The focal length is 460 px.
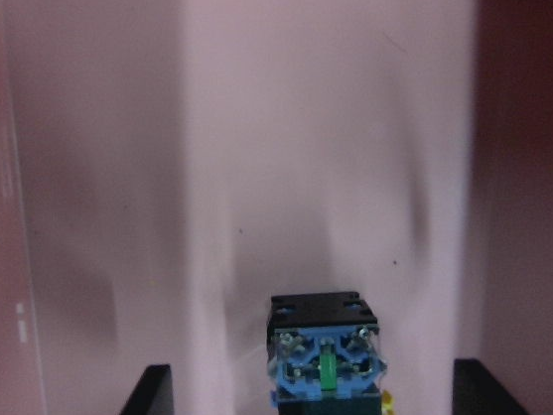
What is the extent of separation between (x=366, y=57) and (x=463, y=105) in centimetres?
3.7

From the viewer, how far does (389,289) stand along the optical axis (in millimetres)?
169

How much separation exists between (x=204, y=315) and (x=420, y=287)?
80 millimetres

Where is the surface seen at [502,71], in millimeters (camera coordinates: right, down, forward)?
(77, -46, 156)

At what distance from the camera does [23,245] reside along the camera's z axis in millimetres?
158

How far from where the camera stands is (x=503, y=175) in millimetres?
163

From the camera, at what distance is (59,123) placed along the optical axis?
5.97 inches

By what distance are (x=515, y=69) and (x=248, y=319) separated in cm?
12.7

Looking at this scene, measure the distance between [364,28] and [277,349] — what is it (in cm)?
10.8

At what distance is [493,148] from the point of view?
16.1 cm

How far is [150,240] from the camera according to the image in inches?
6.37

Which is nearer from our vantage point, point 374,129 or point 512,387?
point 374,129

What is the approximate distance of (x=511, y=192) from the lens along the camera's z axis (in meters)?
0.164

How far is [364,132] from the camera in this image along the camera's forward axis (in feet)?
0.519

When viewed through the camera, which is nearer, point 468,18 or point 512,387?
point 468,18

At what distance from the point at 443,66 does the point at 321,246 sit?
0.074 meters

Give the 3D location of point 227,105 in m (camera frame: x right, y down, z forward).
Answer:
(-0.016, -0.034, 0.155)

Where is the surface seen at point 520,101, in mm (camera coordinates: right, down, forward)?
(84, -36, 158)

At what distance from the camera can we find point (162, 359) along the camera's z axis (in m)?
0.171

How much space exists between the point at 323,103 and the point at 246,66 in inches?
1.12
